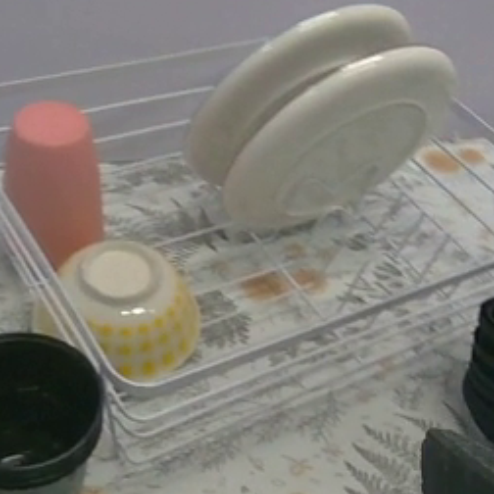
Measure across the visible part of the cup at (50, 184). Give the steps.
Physical size: about 6.6 cm
Endpoints: (4, 188), (98, 181)
Apparent size = sqrt((98 - 4)^2 + (188 - 181)^2) = 94 px
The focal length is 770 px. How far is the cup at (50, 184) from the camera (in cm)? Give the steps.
Distance from the camera = focal length * physical size / apparent size = 770 * 6.6 / 94 = 54.1 cm
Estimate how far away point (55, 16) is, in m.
0.628
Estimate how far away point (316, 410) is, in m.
0.562
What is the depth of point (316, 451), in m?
0.538
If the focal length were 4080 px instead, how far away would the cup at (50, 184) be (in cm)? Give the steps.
Distance from the camera = focal length * physical size / apparent size = 4080 * 6.6 / 94 = 286.5 cm
